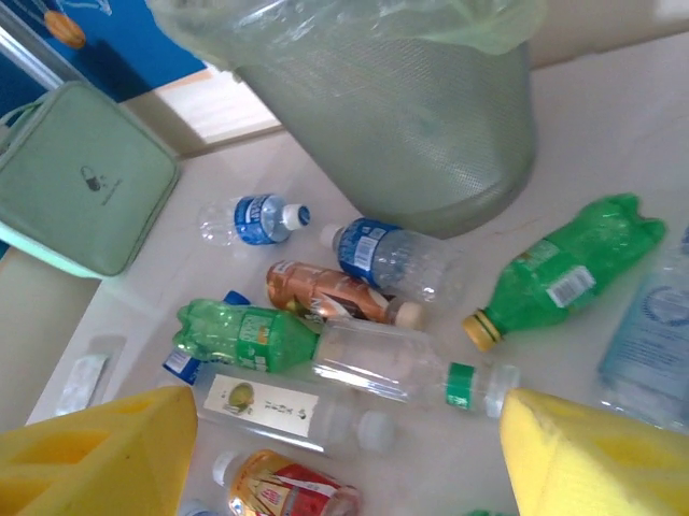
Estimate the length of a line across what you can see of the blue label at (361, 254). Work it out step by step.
True size ≈ 5.7 cm
Edge pixels: (354, 275), (374, 221)
Size in pixels = √((374 - 354)² + (275 - 221)²) = 58 px
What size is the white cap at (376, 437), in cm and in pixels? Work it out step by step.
True size ≈ 3.0 cm
Edge pixels: (376, 412), (376, 452)
Size in pixels = 452 - 412 = 40 px
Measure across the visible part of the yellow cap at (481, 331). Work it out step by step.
True size ≈ 2.9 cm
Edge pixels: (470, 316), (493, 346)
Size in pixels = √((493 - 470)² + (346 - 316)²) = 38 px
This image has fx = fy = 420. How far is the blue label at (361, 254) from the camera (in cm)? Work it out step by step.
Depth = focal length · true size / size in pixels = 420 · 5.7 / 58 = 41.3 cm
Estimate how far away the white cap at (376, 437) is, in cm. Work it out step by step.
Depth = focal length · true size / size in pixels = 420 · 3.0 / 40 = 31.5 cm
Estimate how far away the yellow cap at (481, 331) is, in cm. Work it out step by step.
Depth = focal length · true size / size in pixels = 420 · 2.9 / 38 = 32.1 cm
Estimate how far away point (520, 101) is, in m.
0.342
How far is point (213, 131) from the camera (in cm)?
78.8
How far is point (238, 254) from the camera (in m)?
0.588
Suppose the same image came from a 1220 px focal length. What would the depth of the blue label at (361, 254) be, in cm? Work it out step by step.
Depth = focal length · true size / size in pixels = 1220 · 5.7 / 58 = 119.9 cm
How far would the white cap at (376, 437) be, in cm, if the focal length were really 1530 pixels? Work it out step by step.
Depth = focal length · true size / size in pixels = 1530 · 3.0 / 40 = 114.8 cm
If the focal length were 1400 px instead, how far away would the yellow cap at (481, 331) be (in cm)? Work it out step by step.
Depth = focal length · true size / size in pixels = 1400 · 2.9 / 38 = 106.8 cm
